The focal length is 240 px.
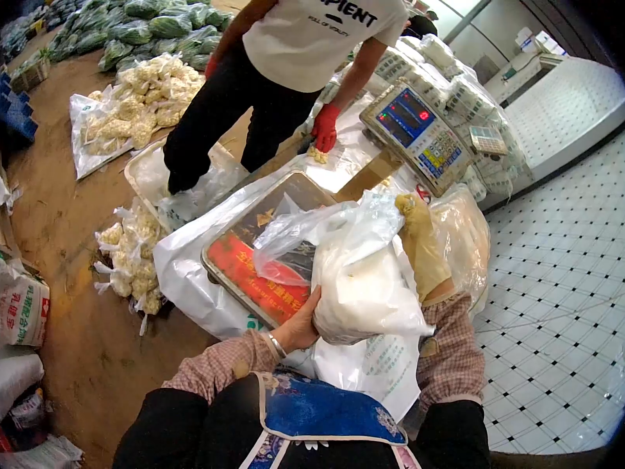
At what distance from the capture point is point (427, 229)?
1.084ft

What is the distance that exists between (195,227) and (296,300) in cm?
27.5

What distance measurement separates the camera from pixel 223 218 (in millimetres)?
537

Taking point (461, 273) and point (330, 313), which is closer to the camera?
point (330, 313)

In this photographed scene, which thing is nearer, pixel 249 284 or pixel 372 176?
pixel 249 284

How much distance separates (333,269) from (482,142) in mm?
871

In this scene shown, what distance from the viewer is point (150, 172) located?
2.780 ft

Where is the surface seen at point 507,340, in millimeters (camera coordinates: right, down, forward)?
(823, 417, 679)

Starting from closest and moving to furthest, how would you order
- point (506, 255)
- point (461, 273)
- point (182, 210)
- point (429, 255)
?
point (429, 255)
point (461, 273)
point (182, 210)
point (506, 255)

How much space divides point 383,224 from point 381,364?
44.5cm

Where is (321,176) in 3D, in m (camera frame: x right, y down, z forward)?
(0.028, -0.176, 0.722)

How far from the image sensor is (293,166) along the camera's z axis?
0.697 meters

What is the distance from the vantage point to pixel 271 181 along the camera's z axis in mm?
624

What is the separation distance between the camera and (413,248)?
1.136 ft

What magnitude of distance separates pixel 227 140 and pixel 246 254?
136.2cm

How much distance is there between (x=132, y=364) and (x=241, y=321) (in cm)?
101.7

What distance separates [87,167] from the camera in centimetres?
94.6

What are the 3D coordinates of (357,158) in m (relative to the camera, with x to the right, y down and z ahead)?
(0.168, -0.284, 0.859)

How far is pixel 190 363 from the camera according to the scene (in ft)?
0.938

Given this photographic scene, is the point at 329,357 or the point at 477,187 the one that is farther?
the point at 477,187

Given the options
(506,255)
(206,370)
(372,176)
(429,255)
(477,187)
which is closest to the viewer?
(206,370)

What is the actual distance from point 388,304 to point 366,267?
7.4 cm

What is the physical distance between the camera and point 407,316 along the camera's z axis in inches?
10.79
